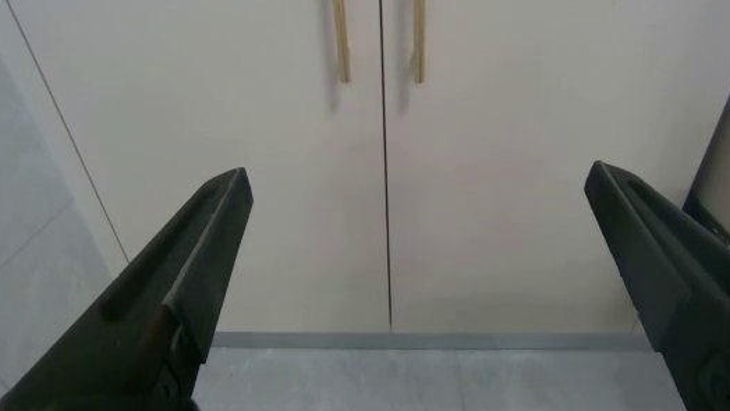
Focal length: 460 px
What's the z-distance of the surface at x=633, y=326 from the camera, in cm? 72.0cm.
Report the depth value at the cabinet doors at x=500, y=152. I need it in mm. 553mm.
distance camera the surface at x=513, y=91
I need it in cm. 50.6cm.
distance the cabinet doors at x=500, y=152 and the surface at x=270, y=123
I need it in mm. 281mm.
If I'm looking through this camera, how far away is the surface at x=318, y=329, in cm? 76.3cm.
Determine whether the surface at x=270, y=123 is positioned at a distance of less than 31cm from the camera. Nope.
